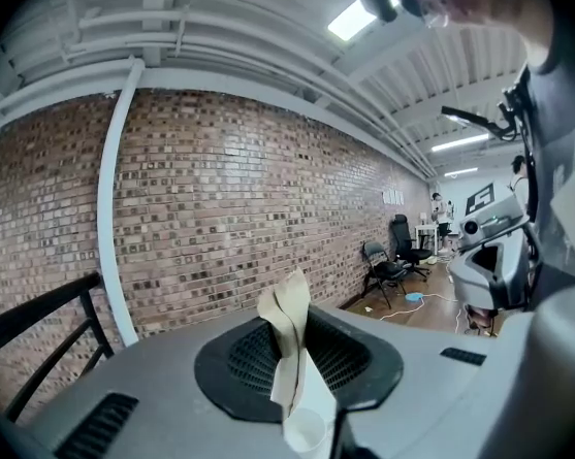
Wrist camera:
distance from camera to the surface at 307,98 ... 162.2 centimeters
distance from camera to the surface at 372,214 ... 211.5 centimeters
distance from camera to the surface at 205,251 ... 99.1 centimeters
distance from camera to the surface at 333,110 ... 177.5 centimeters
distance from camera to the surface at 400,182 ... 288.5 centimeters
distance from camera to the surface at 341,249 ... 170.6 centimeters
